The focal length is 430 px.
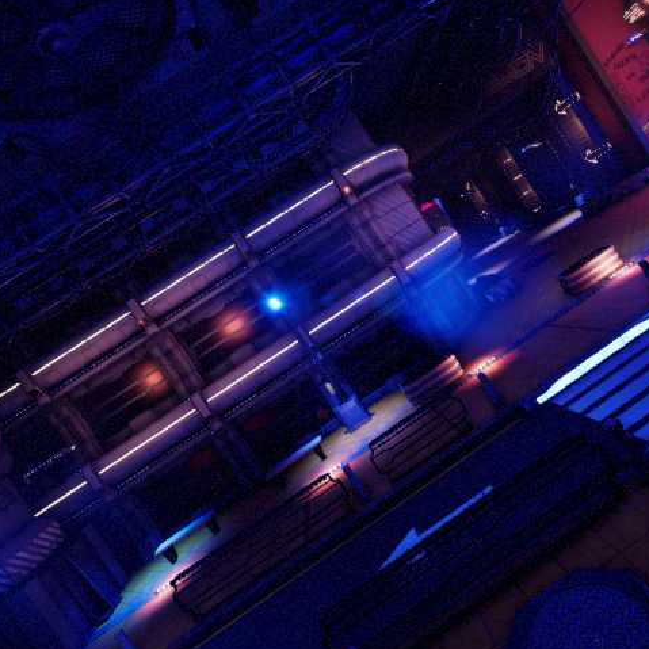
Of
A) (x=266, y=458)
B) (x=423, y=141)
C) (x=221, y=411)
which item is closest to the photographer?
(x=221, y=411)

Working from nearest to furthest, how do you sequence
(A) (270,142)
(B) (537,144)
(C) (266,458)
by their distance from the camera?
(A) (270,142), (C) (266,458), (B) (537,144)

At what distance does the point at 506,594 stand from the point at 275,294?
46.5ft

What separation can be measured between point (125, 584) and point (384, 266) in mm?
16361

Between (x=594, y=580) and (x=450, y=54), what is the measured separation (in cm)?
2198

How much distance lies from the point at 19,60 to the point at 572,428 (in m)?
13.0

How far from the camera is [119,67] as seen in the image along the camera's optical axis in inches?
382

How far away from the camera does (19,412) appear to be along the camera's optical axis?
18.3 m

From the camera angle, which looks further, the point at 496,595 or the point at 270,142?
the point at 270,142

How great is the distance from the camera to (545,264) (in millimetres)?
22759

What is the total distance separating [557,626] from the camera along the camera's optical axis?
18.0 feet

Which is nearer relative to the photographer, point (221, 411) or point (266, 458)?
point (221, 411)

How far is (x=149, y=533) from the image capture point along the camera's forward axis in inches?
749

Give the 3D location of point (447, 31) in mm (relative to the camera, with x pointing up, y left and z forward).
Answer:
(13473, -5684, 18900)

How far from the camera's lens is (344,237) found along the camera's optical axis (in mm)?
19055

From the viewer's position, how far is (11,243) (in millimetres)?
10797

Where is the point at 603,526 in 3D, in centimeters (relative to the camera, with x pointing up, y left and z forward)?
(-296, -414, 644)

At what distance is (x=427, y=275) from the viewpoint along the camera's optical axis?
60.7 feet

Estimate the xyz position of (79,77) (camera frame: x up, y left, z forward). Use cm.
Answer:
(511, 504, 886)

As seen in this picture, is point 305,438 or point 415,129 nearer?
point 305,438

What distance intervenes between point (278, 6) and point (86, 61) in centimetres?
451

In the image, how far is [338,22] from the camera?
1106 cm

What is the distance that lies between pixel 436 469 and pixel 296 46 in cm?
1162
